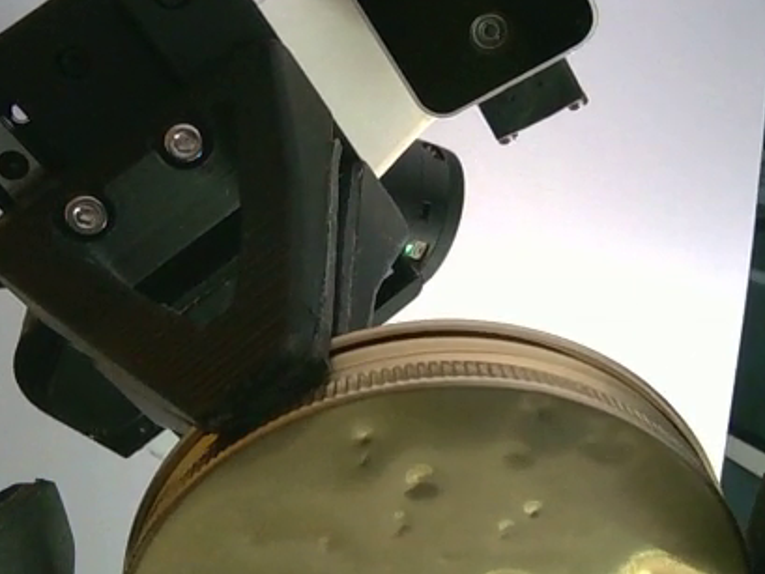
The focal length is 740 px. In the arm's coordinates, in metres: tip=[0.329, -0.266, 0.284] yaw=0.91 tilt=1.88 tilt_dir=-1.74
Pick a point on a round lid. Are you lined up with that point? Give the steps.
Round lid: at (485, 515)
Spot straight below the gripper: (237, 543)
Gap right in the picture ≈ 0.012 m
Gap up in the picture ≈ -0.004 m
Picture right, in the arm's axes = (cos(yaw), sin(yaw)) = (cos(0.91), sin(0.91)) = (0.614, 0.790)
Picture up, in the arm's axes = (-sin(yaw), cos(yaw)) = (-0.790, 0.614)
Move = gap right · picture right + gap up · picture up = 0.012 · (0.614, 0.790) + (-0.004) · (-0.790, 0.614) = (0.011, 0.007) m
New position = tip + move = (0.329, -0.266) + (0.011, 0.007) = (0.340, -0.259) m
Distance to move = √(0.011² + 0.007²) = 0.013 m
Lined up (within 0.02 m)? 0.013 < 0.02, so yes
